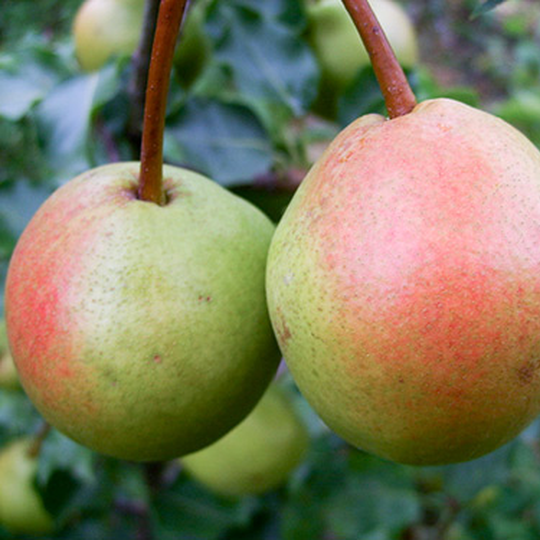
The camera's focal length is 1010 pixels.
(1) I'd like to know the width of the unripe fruit at (x=141, y=313).
Solution: about 2.6 inches
